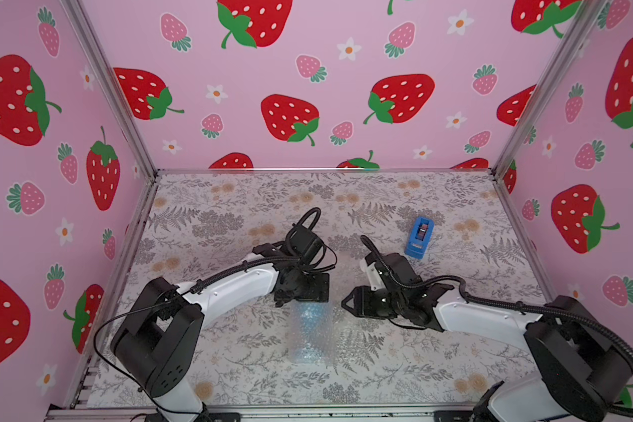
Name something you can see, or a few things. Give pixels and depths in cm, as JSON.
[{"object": "blue tape dispenser", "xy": [420, 237], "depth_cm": 102.8}]
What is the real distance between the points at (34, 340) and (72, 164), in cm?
39.2
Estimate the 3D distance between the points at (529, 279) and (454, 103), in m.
0.54
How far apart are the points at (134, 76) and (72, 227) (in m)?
0.44
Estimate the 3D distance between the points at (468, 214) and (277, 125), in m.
0.66
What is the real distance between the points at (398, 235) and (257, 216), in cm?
43.0
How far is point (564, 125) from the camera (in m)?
0.96
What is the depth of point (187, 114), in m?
1.11
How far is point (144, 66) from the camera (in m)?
0.99
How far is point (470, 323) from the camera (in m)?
0.58
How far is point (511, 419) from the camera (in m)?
0.61
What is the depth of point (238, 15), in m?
0.89
